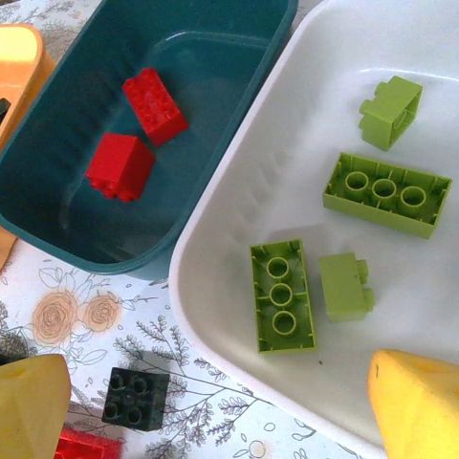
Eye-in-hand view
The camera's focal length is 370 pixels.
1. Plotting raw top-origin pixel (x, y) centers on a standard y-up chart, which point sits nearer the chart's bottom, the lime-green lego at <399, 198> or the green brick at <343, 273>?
the lime-green lego
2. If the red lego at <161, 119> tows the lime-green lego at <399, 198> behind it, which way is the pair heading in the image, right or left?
left
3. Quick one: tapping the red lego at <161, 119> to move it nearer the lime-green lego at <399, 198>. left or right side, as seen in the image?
left
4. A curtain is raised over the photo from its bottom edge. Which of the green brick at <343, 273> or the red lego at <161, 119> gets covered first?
the green brick
